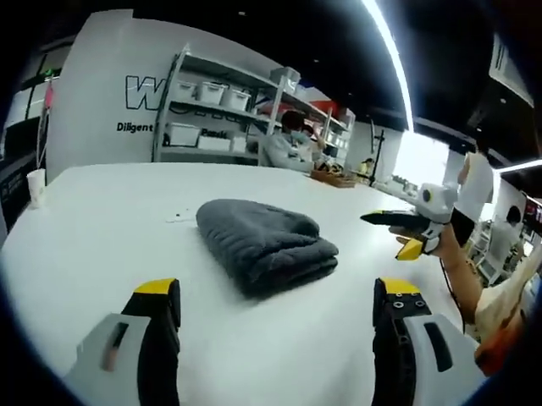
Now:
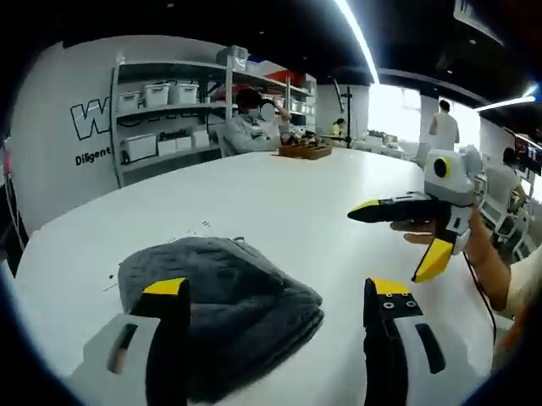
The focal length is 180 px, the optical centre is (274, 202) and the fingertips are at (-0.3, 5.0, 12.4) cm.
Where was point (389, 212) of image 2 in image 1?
[388, 219]
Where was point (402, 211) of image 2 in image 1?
[397, 219]
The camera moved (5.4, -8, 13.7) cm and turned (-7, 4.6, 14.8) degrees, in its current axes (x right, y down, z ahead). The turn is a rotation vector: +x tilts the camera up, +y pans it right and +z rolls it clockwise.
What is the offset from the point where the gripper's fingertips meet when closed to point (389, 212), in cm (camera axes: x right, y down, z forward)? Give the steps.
Same point in image 1: (388, 219)
Lens distortion: too large to triangulate
Estimated depth ≈ 20.5 cm
Right of the camera ≈ 15.3 cm
Down from the camera ≈ 1.3 cm
Offset = (right, down, depth) − fingertips = (15.3, 1.3, 20.5) − (-0.3, 5.0, 12.4) = (15.6, -3.7, 8.1) cm
Is that point where the fingertips would close? no
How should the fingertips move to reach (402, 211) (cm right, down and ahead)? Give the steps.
Same point in image 1: (397, 219)
Lens distortion: too large to triangulate
Estimated depth ≈ 19.2 cm
Right of the camera ≈ 16.8 cm
Down from the camera ≈ 1.1 cm
Offset = (right, down, depth) − fingertips = (16.8, 1.1, 19.2) − (-0.3, 5.0, 12.4) = (17.1, -3.9, 6.8) cm
Is that point where the fingertips would close? no
